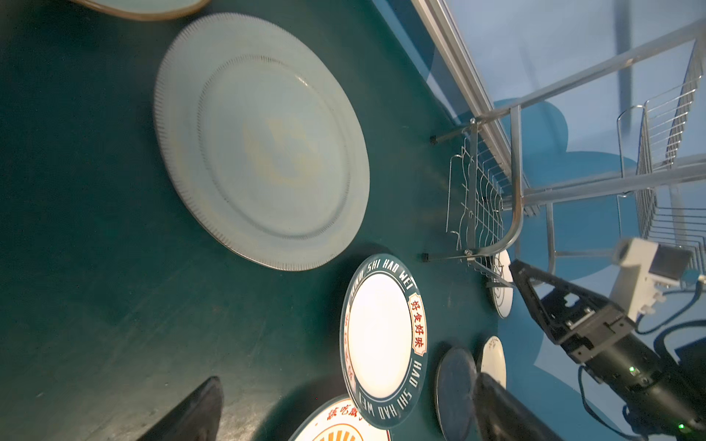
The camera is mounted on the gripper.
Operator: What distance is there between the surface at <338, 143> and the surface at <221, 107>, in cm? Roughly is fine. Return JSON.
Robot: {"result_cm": 13}
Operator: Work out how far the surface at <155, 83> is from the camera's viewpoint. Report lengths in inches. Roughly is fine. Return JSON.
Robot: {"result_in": 7}
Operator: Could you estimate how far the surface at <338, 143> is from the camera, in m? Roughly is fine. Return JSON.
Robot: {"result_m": 0.29}
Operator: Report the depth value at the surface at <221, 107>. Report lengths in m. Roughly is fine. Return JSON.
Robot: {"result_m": 0.21}
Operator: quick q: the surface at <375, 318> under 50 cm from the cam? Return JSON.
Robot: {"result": true}
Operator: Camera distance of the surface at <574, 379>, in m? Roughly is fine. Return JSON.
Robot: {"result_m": 0.64}
